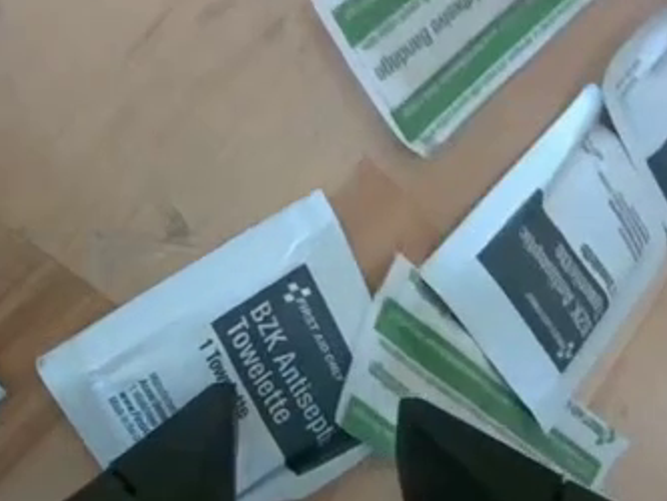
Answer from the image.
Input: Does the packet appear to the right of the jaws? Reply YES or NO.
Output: NO
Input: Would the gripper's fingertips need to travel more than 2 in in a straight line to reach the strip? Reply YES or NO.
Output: YES
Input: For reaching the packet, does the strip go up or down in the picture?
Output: down
